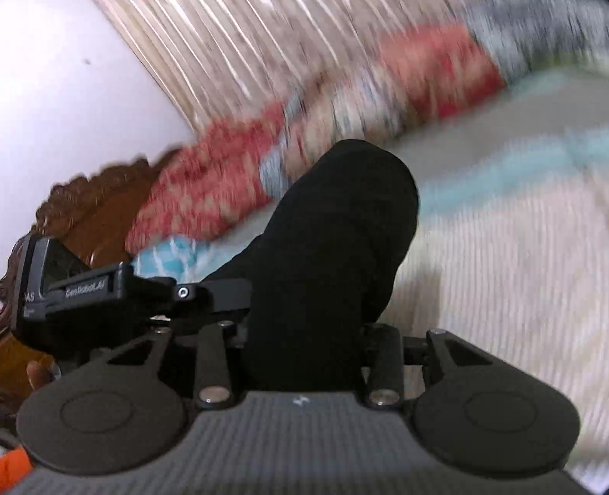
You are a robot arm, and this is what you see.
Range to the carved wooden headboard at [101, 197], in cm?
Approximately 95.8 centimeters

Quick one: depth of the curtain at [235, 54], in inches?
Approximately 43.5 inches

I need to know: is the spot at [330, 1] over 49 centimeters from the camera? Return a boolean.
True

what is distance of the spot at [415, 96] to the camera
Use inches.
Approximately 20.1 inches

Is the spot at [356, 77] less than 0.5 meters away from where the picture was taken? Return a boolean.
False

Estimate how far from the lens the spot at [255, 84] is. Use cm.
Approximately 121.0 centimeters

